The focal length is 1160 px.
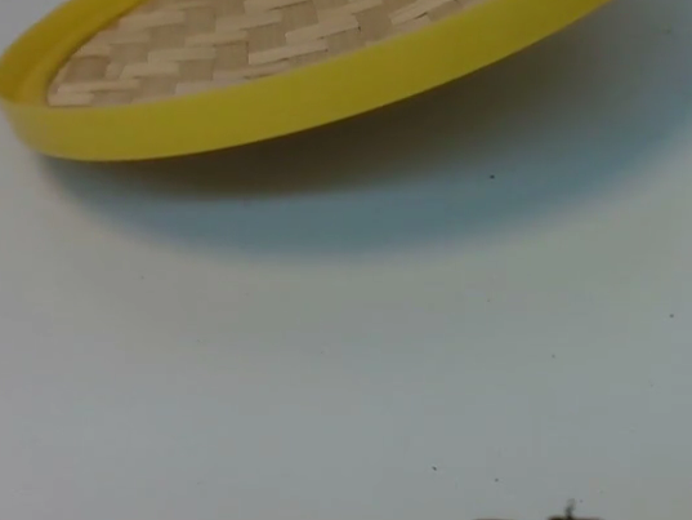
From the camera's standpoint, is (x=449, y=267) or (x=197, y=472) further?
(x=449, y=267)

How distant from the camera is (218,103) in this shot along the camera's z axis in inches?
13.21

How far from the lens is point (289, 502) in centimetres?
29.7

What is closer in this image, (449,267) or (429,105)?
(449,267)

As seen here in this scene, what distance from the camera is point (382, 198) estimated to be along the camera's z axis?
39.4cm

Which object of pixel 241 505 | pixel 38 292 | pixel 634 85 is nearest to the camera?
pixel 241 505

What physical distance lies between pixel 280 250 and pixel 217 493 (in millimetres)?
99

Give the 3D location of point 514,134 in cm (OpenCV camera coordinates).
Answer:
(6.0, -4.5, 41.3)

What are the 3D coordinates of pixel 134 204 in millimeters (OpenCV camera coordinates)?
(-70, -18, 409)

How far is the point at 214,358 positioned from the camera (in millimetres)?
343

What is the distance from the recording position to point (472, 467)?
0.297m

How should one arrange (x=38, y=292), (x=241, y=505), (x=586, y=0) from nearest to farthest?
(x=241, y=505), (x=586, y=0), (x=38, y=292)

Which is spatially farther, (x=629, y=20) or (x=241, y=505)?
(x=629, y=20)

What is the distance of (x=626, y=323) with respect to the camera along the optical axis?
0.330 m

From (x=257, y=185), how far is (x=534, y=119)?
0.101 metres

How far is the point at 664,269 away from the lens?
34.7 cm

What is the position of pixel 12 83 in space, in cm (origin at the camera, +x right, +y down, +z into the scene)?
(-11.3, -6.0, 42.6)

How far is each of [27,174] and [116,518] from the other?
0.170 m

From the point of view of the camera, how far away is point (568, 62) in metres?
0.446

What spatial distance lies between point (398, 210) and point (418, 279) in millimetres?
36

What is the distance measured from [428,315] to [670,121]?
0.128 metres

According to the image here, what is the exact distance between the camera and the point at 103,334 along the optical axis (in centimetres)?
35.8

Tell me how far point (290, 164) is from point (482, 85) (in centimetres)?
8.2
